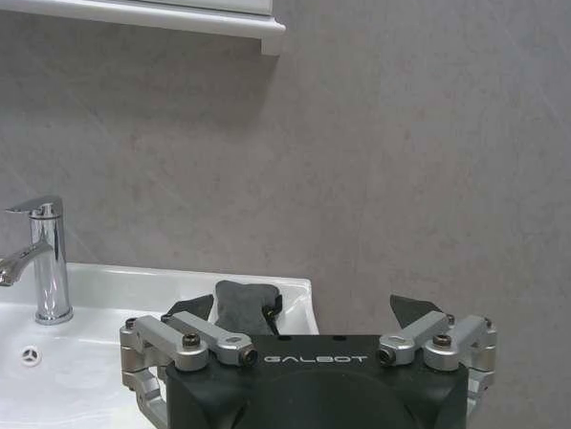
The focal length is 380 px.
The camera sees the spot at pixel [24, 188] at a depth of 23.3in.
The camera sees the spot at pixel [158, 282] at a depth of 24.2in.
The camera sees the spot at pixel [428, 226] at a depth of 25.5in.
The camera sees the spot at pixel [71, 142] at a depth of 23.0in.
The camera sees the spot at pixel [392, 34] at a depth of 22.9in.
The camera sees the spot at pixel [360, 47] at a depth of 22.9in.
